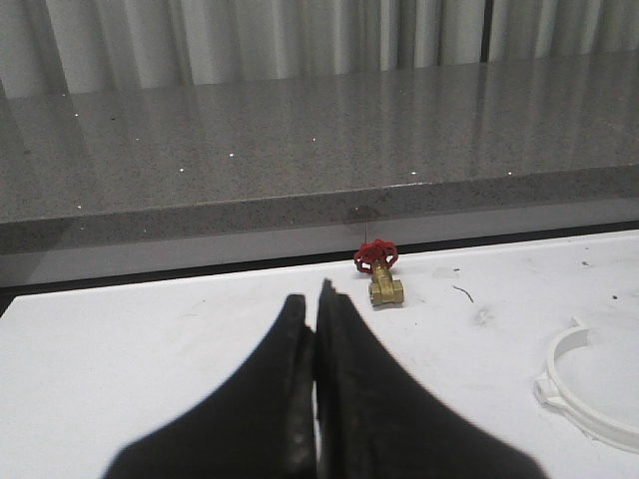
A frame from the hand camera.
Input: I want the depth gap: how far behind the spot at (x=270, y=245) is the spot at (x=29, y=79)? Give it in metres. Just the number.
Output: 0.496
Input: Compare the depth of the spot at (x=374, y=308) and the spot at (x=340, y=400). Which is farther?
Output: spot at (x=374, y=308)
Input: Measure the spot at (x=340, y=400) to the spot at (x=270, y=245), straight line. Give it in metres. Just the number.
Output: 0.524
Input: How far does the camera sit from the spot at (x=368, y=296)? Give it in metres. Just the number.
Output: 0.542
